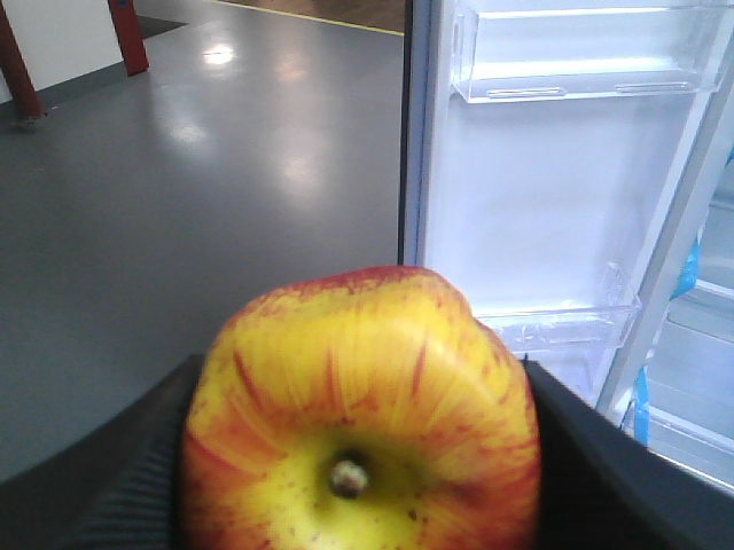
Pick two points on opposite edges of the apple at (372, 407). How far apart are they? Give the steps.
Actual size ≈ 5.6 cm
Opposite edges: (190, 407), (533, 407)
Size in pixels = 533 − 190 = 343 px
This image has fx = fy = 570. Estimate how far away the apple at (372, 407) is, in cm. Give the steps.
Depth = focal length × actual size ÷ size in pixels = 570 × 5.6 ÷ 343 = 9.3 cm
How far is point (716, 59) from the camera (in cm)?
61.6
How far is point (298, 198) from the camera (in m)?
2.510
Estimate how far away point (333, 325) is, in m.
0.087
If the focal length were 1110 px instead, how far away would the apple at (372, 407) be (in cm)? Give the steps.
Depth = focal length × actual size ÷ size in pixels = 1110 × 5.6 ÷ 343 = 18.1 cm
